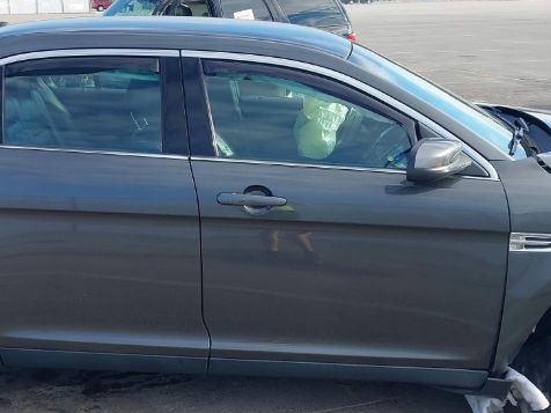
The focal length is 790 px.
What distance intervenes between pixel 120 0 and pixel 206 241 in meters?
8.98

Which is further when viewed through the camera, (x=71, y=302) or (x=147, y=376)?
(x=147, y=376)

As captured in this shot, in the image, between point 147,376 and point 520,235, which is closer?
point 520,235

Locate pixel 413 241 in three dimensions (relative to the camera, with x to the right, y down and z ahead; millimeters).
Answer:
(541, 136, 3151)

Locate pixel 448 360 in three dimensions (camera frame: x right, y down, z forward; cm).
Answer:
(70, 63, 329)

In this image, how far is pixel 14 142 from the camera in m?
3.28

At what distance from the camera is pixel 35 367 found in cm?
341

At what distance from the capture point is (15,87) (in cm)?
332

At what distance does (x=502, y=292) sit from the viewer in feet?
10.5

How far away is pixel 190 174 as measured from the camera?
3164mm

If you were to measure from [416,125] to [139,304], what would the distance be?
1353 millimetres

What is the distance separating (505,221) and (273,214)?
2.95ft

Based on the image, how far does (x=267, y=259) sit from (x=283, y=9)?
24.9 ft

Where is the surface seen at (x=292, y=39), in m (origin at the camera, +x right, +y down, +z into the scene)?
(0.07, -0.73, 3.51)

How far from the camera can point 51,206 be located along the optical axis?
316cm

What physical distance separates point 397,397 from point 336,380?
396 mm

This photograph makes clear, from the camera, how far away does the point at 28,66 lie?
333cm

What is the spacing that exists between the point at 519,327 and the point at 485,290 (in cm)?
22

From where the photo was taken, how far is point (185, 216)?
10.3ft

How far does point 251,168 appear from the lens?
3.17 m

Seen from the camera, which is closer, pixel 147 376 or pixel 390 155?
pixel 390 155
